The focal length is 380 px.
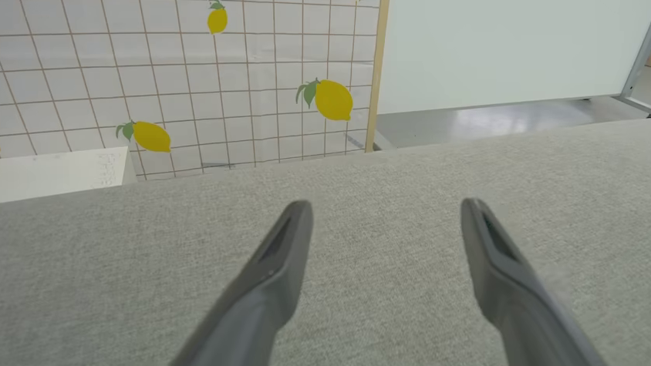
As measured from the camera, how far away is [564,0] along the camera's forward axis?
979 mm

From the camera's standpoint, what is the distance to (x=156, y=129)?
0.682 metres

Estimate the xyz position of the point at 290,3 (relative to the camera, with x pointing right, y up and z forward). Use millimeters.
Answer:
(-58, 300, 636)

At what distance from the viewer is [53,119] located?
0.623m

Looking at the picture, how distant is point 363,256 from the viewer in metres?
0.171

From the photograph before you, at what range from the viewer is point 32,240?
0.599 feet

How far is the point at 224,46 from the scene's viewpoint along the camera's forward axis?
64.2 cm

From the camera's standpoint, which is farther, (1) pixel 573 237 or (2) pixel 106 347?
(1) pixel 573 237

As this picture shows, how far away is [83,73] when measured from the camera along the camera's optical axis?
60.2 centimetres

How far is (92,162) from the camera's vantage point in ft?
2.085

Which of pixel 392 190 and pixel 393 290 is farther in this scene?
pixel 392 190

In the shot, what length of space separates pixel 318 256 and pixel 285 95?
586mm

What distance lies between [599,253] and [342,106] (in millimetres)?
633

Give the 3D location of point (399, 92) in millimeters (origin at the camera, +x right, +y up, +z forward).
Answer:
(195, 242, 978)

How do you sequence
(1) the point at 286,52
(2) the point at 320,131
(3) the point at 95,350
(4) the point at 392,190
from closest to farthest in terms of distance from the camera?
(3) the point at 95,350
(4) the point at 392,190
(1) the point at 286,52
(2) the point at 320,131

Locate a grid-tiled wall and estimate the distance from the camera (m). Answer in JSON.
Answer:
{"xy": [109, 45], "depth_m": 0.592}

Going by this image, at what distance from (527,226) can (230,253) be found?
0.504ft

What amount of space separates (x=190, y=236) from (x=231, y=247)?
0.022 m

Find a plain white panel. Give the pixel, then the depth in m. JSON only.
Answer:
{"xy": [519, 7], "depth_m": 0.948}
